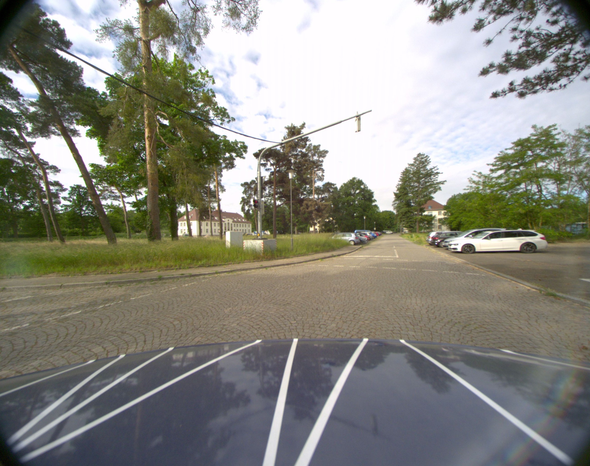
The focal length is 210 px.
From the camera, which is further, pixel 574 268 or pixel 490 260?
pixel 490 260

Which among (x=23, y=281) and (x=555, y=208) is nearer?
(x=23, y=281)

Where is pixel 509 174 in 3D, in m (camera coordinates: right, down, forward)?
(20.02, -5.73, 19.43)

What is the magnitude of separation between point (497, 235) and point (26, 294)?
72.0 ft

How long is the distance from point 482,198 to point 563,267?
13185 mm

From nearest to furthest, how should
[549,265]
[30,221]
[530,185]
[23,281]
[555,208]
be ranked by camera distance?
[23,281]
[549,265]
[530,185]
[555,208]
[30,221]

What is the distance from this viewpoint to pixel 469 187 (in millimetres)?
20156

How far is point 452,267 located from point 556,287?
13.1 ft

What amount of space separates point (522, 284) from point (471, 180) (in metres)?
20.4

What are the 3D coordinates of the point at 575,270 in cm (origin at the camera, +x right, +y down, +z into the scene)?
(1098, 138, 815)

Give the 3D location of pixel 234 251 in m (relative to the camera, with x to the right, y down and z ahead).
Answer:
(-3.38, 0.85, 11.26)

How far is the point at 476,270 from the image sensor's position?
904 centimetres

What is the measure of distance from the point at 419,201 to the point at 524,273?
73431mm

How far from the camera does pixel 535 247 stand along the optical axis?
40.1ft

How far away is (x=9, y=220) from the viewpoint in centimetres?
6366

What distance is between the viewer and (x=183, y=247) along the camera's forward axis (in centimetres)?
953

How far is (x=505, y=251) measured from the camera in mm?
12587

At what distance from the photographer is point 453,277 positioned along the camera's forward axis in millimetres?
7757

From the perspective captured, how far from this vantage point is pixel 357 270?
9.26m

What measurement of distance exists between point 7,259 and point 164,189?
37.3ft

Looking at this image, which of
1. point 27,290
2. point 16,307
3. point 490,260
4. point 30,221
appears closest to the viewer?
point 16,307

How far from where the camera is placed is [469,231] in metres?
22.4

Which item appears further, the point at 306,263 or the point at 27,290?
the point at 306,263
